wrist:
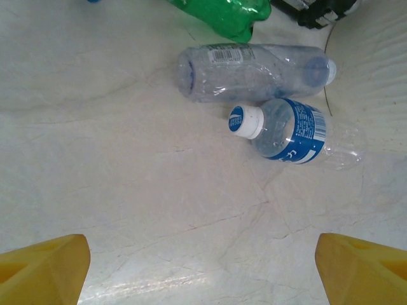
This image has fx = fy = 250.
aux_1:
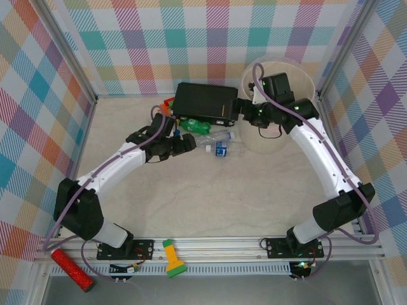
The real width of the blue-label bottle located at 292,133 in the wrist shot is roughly 5.9 cm.
